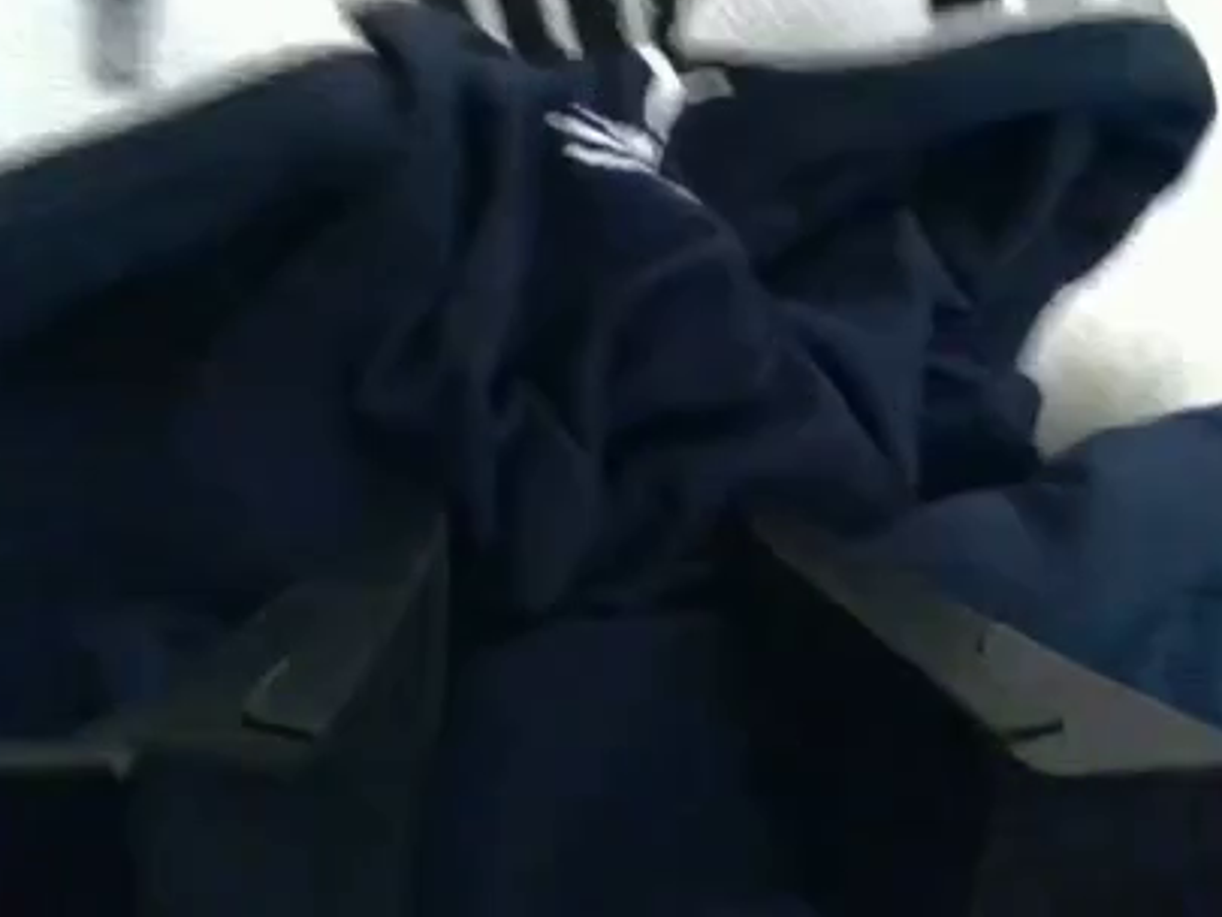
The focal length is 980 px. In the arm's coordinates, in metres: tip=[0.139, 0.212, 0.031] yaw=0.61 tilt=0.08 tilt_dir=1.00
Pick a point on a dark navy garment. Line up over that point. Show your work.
Dark navy garment: pixel (538, 435)
Going straight down, the gripper lands at: (594, 540)
Offset right in the picture ≈ -0.007 m
Offset up in the picture ≈ 0.016 m
Picture right, in the arm's axes = (cos(yaw), sin(yaw)) = (cos(0.61), sin(0.61)) = (0.820, 0.573)
Picture up, in the arm's axes = (-sin(yaw), cos(yaw)) = (-0.573, 0.820)
Move = offset right × picture right + offset up × picture up = -0.007 × (0.820, 0.573) + 0.016 × (-0.573, 0.820) = (-0.015, 0.009) m
Target = tip + move = (0.139, 0.212) + (-0.015, 0.009) = (0.124, 0.221) m
Length of the move = √((-0.015)² + 0.009²) = 0.017 m
Lined up to begin with (within 0.02 m)? 0.017 < 0.02, so yes
